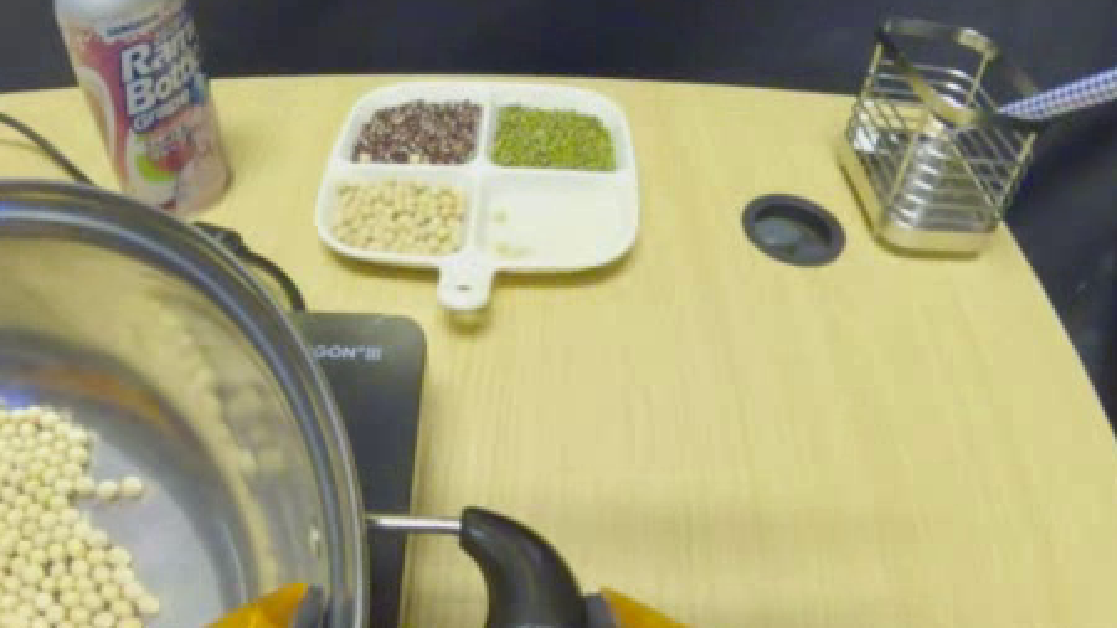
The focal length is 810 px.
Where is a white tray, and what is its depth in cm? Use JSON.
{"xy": [552, 214], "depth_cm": 37.9}
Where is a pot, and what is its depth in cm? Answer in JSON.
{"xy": [45, 294], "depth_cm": 21.6}
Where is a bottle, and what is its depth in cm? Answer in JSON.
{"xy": [122, 8], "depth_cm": 32.1}
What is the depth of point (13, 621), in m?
0.187
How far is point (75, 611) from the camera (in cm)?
19.0
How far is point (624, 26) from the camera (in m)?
0.571
